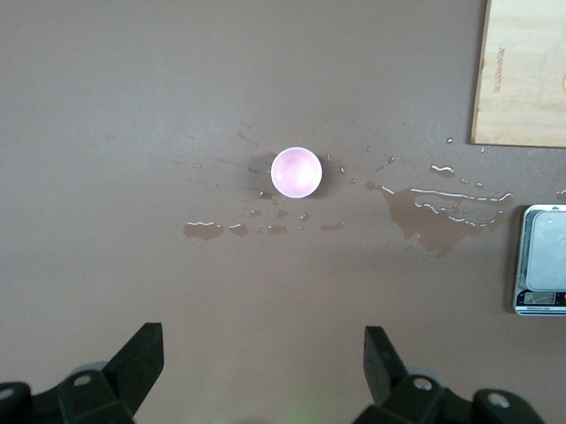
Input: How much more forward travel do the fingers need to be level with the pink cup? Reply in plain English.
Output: 39.9 cm.
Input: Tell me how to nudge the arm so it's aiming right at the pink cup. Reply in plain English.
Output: 2.6 cm to the right and 10.4 cm up, then it's aligned.
